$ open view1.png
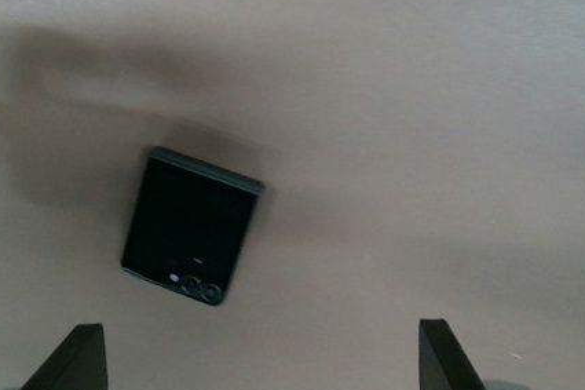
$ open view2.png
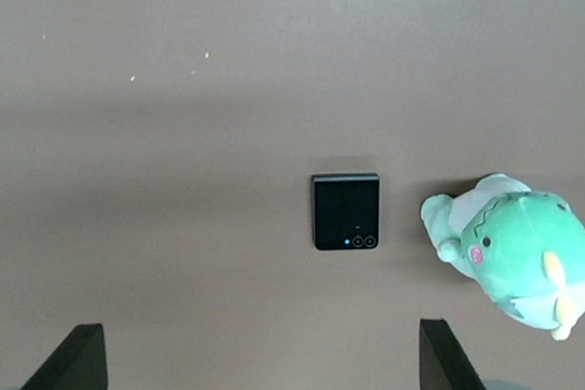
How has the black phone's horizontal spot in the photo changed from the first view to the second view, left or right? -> right
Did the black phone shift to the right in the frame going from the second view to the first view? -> no
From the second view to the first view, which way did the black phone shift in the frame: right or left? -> left
